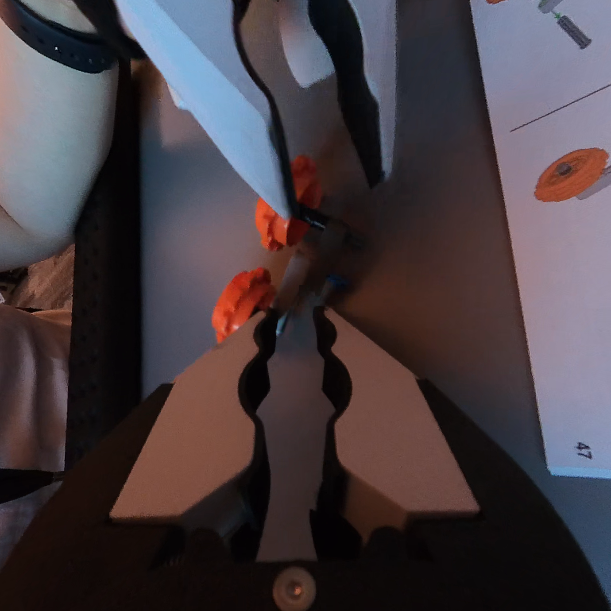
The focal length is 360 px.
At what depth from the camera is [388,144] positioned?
0.359 feet

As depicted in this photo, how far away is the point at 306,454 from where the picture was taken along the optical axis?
14.8 cm

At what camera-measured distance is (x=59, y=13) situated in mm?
191

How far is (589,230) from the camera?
101 mm

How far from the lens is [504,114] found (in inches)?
4.75

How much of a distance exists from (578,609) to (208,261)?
0.696 feet

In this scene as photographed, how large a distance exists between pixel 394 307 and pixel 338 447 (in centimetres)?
7.3

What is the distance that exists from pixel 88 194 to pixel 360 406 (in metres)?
0.332

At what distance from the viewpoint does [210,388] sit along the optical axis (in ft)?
0.297

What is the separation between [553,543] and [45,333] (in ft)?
1.388

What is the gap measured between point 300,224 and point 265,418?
91 millimetres

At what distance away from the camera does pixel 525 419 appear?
0.101m

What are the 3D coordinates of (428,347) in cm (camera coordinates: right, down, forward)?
(4.3, 1.6, 12.4)

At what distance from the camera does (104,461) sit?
70mm

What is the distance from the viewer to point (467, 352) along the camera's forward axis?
0.377 feet

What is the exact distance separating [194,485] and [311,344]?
0.097 meters

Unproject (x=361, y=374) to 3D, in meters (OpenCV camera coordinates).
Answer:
(0.015, 0.020, 0.096)

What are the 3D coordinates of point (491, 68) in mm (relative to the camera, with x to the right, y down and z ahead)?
(60, -75, 125)
